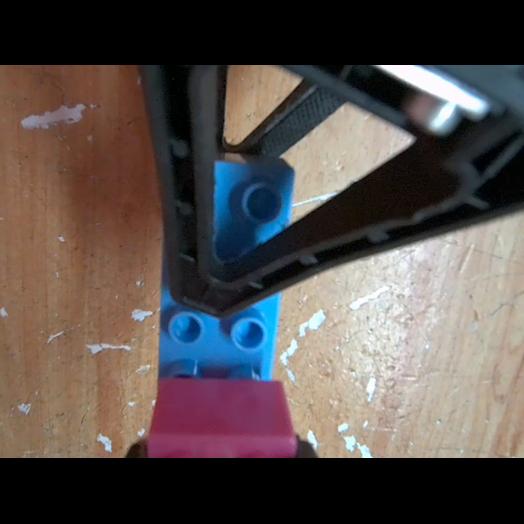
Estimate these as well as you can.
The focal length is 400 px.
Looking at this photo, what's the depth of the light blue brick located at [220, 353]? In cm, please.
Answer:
About 10.4cm
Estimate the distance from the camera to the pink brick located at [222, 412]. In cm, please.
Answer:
About 9.0cm
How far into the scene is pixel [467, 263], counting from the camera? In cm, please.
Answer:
About 19.7cm
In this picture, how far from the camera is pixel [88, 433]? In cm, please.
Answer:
About 20.7cm
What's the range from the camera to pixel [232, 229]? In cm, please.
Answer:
About 9.6cm
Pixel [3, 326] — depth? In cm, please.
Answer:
About 18.5cm
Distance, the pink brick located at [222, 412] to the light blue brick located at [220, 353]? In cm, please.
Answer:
About 1.7cm
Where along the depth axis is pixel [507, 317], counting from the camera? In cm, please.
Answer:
About 20.7cm
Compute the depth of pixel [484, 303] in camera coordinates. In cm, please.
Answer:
About 20.4cm
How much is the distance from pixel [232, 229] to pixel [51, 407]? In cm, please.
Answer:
About 16.5cm
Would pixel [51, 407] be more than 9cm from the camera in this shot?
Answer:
Yes
